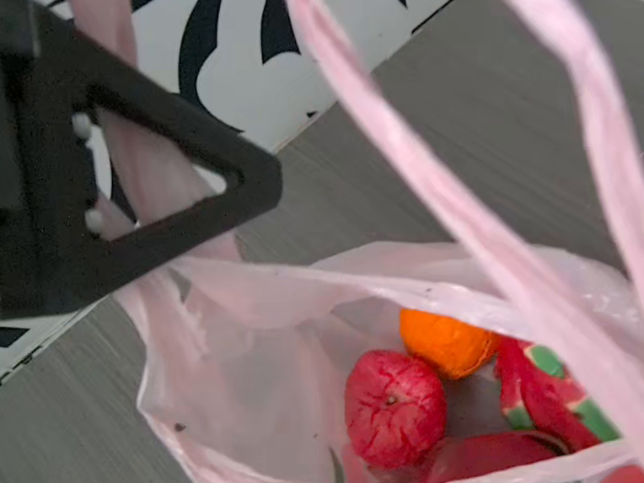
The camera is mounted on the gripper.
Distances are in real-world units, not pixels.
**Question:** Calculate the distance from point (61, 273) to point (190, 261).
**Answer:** about 4.4 centimeters

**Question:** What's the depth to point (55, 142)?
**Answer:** about 15.8 centimeters

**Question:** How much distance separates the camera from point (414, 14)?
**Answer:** about 69.6 centimeters

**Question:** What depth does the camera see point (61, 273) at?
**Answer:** about 15.6 centimeters

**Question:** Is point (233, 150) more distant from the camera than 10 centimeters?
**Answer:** yes

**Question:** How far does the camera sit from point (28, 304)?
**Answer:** about 15.3 centimeters

